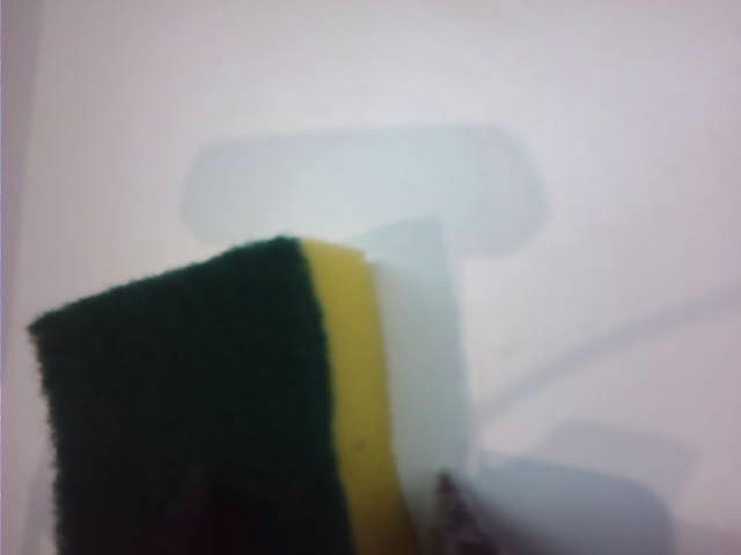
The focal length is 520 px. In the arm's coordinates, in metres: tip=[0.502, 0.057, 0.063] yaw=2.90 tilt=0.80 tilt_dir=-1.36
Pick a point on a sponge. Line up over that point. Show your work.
Sponge: at (185, 406)
Where the gripper would land: (328, 480)
Error right in the image ≈ -0.020 m
Error up in the image ≈ 0.014 m
Image right, in the arm's axes = (cos(yaw), sin(yaw)) = (cos(2.90), sin(2.90)) = (-0.971, 0.239)
Image up, in the arm's axes = (-sin(yaw), cos(yaw)) = (-0.239, -0.971)
Move = error right * image right + error up * image up = -0.020 * (-0.971, 0.239) + 0.014 * (-0.239, -0.971) = (0.016, -0.018) m
Target = tip + move = (0.502, 0.057) + (0.016, -0.018) = (0.518, 0.039) m
Distance to move = sqrt(0.016^2 + (-0.018)^2) = 0.024 m
Lined up to begin with (within 0.02 m)? 0.024 >= 0.02, so no
